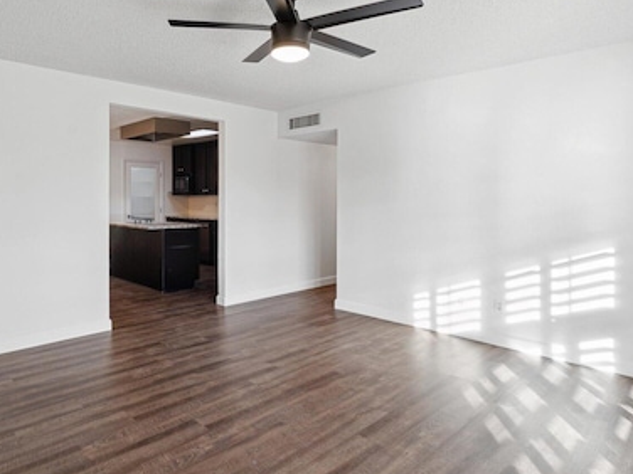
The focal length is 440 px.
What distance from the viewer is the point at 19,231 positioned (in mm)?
3512

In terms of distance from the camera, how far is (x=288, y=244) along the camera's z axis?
6371 millimetres

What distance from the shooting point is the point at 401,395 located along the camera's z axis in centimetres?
327

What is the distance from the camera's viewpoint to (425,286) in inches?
197

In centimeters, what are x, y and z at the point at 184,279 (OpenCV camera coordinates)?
(-201, 63, 632)

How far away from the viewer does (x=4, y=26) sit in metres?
2.61

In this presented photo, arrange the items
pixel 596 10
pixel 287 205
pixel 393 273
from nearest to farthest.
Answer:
pixel 596 10 < pixel 393 273 < pixel 287 205

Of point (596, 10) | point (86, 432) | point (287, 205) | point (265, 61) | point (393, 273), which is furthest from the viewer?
point (287, 205)

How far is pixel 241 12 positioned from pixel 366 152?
9.11ft

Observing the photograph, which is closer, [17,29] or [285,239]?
[17,29]

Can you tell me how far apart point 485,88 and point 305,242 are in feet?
10.5

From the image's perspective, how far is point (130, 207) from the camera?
825 centimetres

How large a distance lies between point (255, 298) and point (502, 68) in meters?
3.79

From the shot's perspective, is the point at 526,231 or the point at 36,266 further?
the point at 526,231

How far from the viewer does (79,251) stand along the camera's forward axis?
13.1 ft

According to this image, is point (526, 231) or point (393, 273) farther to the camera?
point (393, 273)

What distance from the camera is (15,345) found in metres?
3.53

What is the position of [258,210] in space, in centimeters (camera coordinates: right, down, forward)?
(-83, -37, 586)

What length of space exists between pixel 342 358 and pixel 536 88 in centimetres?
292

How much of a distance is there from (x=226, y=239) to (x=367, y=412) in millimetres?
3050

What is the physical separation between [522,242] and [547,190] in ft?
1.65

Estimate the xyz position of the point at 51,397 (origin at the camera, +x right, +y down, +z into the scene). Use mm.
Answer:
(-1813, 1096, 2775)

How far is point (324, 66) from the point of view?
4.05 meters
